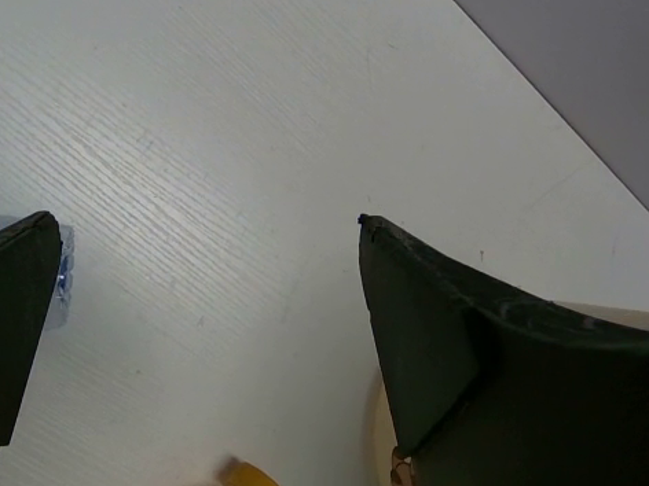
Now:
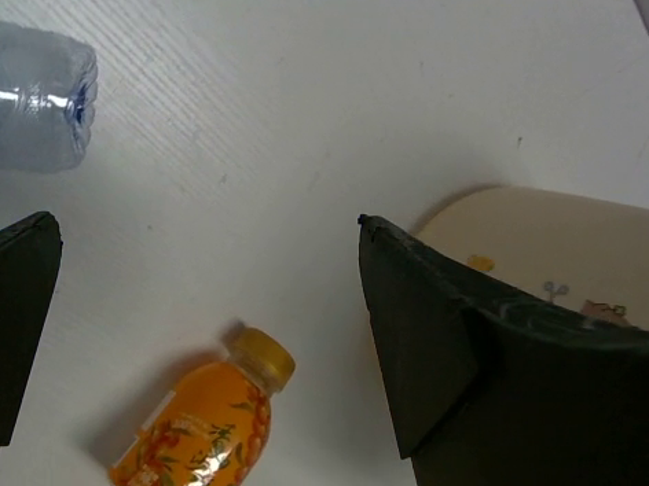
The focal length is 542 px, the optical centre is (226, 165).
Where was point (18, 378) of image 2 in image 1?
on the gripper
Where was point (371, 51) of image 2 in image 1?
[321, 194]
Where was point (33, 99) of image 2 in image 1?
hidden
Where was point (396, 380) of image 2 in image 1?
on the gripper
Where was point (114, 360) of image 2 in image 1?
out of view
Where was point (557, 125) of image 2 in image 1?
[518, 235]
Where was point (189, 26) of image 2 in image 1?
[156, 196]
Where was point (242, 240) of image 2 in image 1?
[225, 377]
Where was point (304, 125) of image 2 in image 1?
[269, 265]
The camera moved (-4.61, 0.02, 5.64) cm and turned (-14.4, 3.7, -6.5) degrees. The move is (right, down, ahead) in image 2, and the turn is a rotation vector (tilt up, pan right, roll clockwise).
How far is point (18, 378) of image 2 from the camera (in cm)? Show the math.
In image 1: it moves with the camera, so can't triangulate
Depth ~ 12.1 cm
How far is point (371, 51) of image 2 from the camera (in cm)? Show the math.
In image 1: (321, 194)
Lens distortion: small
Without the rotation = (321, 194) rotated by (14.4, -3.7, 6.5) degrees = (290, 66)
Parallax in x = 290 - 371 = -81 px
Pixels from centre = 290 - 226 = 64 px
Depth = (focal length * move right - pixels from centre * move ahead) / parallax = (542 * (-4.61) - 64 * 5.64) / (-81) = (-2498.62 - 360.96) / (-81) = -2859.58 / (-81) = 35.3 cm
